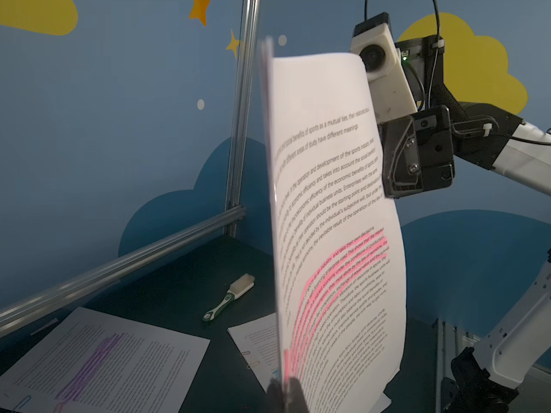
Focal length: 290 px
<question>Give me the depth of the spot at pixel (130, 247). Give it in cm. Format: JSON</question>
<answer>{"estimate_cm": 69.2}</answer>
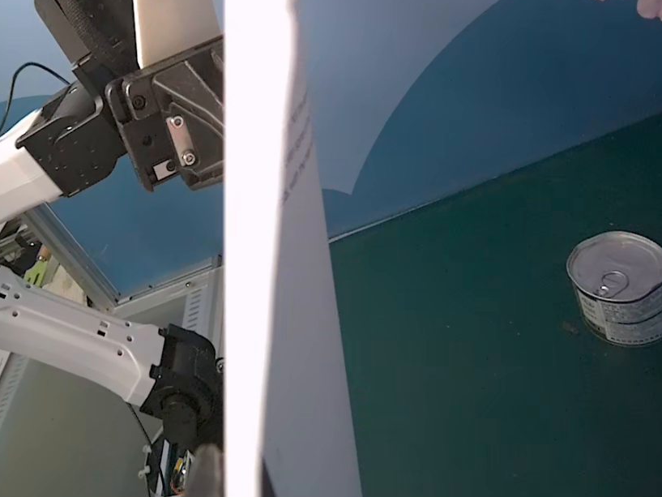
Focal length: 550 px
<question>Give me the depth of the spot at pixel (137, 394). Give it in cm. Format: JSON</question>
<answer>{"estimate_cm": 55.6}</answer>
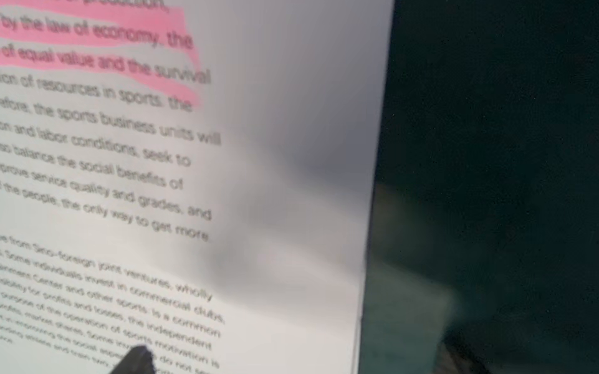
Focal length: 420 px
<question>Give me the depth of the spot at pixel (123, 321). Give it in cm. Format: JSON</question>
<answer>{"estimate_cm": 13.3}</answer>
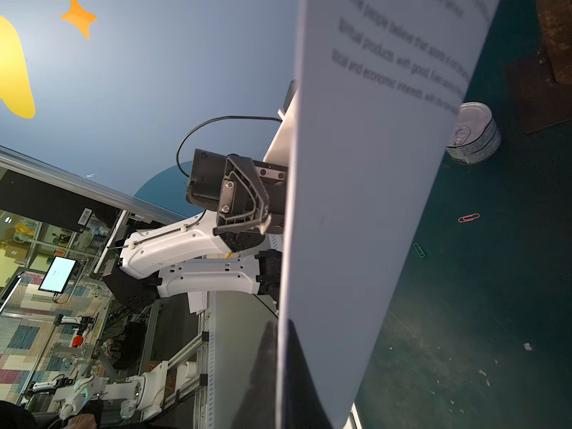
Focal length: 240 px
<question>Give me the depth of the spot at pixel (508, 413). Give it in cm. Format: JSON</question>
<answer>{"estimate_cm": 31.5}</answer>
